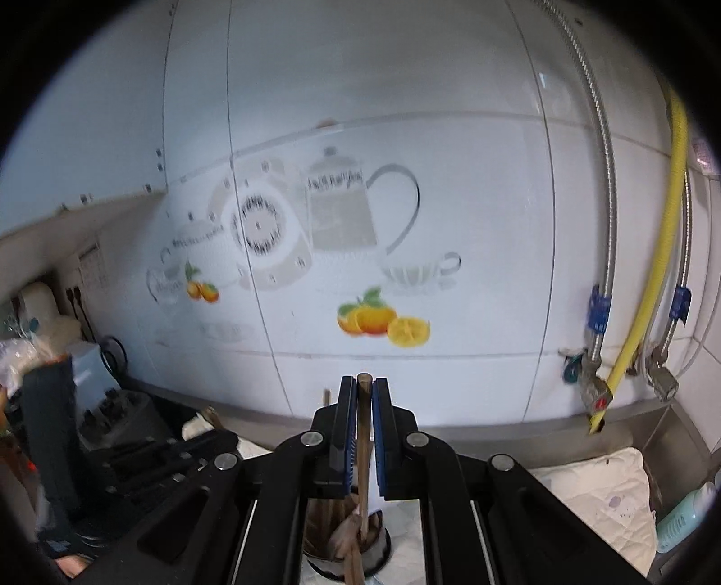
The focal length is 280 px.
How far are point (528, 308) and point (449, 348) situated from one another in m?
0.10

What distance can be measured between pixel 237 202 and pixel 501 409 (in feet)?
1.34

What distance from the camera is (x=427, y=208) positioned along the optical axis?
23.8 centimetres

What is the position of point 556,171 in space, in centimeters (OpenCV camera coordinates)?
(18.6, -13.3, 19.1)

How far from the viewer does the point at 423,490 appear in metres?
0.06

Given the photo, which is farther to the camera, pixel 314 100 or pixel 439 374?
pixel 439 374

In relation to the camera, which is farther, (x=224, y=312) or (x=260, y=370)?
(x=260, y=370)

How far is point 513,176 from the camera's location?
206 millimetres

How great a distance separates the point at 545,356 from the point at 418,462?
27.7 cm

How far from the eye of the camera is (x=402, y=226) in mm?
250

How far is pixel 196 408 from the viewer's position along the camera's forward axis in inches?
16.25

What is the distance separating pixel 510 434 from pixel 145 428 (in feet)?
1.89

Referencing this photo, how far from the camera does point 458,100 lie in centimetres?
18.9

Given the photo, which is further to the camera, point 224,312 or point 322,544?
point 224,312

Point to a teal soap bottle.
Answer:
(680, 513)

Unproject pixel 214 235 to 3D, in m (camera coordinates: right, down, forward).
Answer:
(-0.181, -0.093, 0.297)

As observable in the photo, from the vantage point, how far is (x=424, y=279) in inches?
10.49

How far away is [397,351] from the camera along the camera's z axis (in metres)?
0.31
